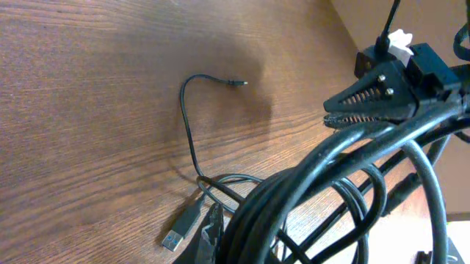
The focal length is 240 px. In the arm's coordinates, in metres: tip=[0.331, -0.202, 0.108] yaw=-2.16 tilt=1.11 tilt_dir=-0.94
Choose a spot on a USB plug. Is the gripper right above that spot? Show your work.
USB plug: at (176, 236)
Spot straight below the gripper: (142, 242)
Offset right in the picture ≈ 0.025 m
Offset up in the picture ≈ 0.007 m
Picture right, in the arm's axes = (cos(yaw), sin(yaw)) = (cos(-2.16), sin(-2.16)) = (-0.556, -0.831)
Picture up, in the arm's axes = (-sin(yaw), cos(yaw)) = (0.831, -0.556)
Move = offset right × picture right + offset up × picture up = 0.025 × (-0.556, -0.831) + 0.007 × (0.831, -0.556) = (-0.008, -0.025) m
Goal = tip + move = (0.331, -0.202) + (-0.008, -0.025) = (0.323, -0.227) m
Distance to move = √((-0.008)² + (-0.025)²) = 0.026 m
Lined up (within 0.02 m)? 0.026 ≥ 0.02, so no
